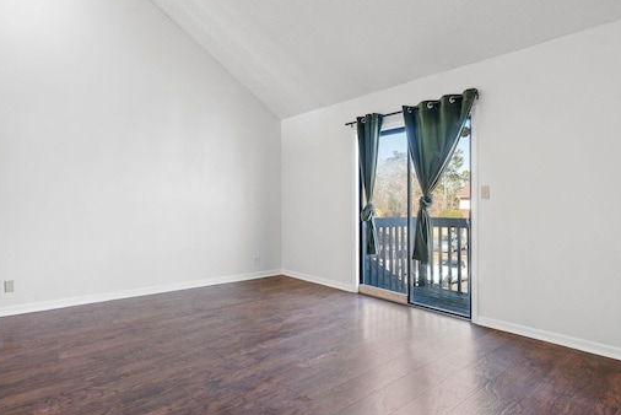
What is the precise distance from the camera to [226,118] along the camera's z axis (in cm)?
522

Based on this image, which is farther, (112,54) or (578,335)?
(112,54)

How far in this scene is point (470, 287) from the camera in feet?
11.9

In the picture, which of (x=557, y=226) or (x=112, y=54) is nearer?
(x=557, y=226)

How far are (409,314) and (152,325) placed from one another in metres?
2.47

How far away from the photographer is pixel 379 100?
439 centimetres

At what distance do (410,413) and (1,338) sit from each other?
325 centimetres

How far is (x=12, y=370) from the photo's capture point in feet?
8.32

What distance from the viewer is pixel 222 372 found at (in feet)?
8.34

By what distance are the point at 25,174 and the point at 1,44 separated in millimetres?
1311

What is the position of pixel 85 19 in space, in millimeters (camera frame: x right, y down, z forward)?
(-2543, -2129, 4045)

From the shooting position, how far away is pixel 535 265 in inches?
126

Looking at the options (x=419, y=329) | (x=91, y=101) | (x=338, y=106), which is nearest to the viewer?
(x=419, y=329)

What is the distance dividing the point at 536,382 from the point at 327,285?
2938 millimetres

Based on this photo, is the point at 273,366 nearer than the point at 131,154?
Yes

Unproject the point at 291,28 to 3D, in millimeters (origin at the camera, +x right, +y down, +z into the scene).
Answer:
(-205, -1909, 3895)

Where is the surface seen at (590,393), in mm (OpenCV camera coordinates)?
(1639, 1082, 2304)

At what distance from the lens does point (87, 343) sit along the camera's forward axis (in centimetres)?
302

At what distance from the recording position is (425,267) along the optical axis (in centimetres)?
416

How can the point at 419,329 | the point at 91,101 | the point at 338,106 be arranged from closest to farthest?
1. the point at 419,329
2. the point at 91,101
3. the point at 338,106

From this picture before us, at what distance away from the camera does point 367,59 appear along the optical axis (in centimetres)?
393

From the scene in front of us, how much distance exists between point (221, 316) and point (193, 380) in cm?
132

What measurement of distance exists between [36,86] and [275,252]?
3661 mm
